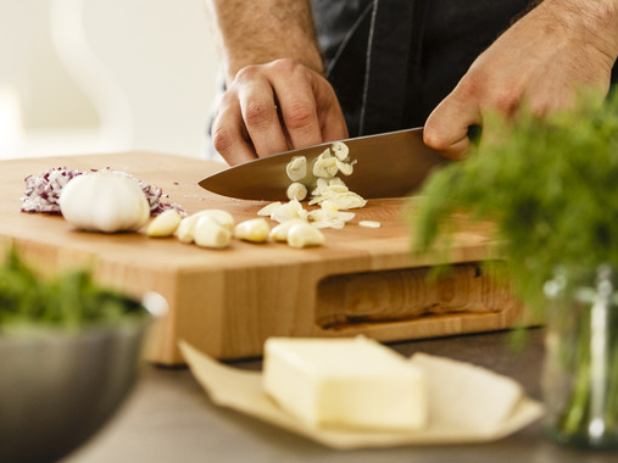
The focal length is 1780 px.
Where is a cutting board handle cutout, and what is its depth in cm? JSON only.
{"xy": [410, 294], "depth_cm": 125.8}
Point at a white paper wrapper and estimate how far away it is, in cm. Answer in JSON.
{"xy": [447, 405], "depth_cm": 102.4}
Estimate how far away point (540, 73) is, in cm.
146.0
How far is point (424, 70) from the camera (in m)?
1.770
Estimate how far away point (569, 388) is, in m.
0.969
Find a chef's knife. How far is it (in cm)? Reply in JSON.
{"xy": [366, 179], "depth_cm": 152.5}
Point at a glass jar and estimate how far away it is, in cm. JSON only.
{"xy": [613, 357], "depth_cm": 95.7}
